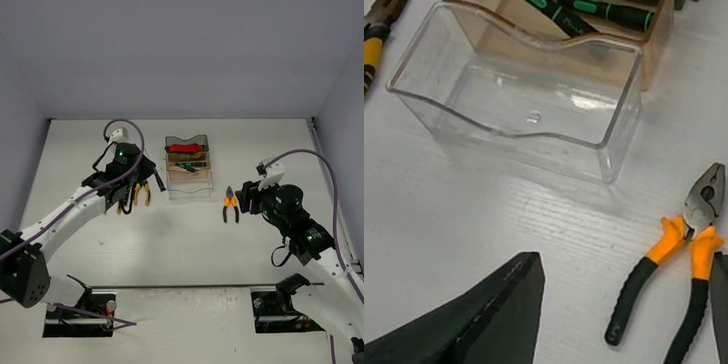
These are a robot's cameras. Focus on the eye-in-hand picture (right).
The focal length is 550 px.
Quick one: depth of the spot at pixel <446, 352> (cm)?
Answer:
8.3
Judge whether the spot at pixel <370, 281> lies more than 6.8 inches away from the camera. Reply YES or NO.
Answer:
YES
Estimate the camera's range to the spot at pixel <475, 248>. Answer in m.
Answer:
0.390
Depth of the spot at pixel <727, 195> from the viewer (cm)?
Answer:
36.7
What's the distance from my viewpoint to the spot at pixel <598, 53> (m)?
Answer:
0.391
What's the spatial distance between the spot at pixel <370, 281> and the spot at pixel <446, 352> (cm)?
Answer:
33.4
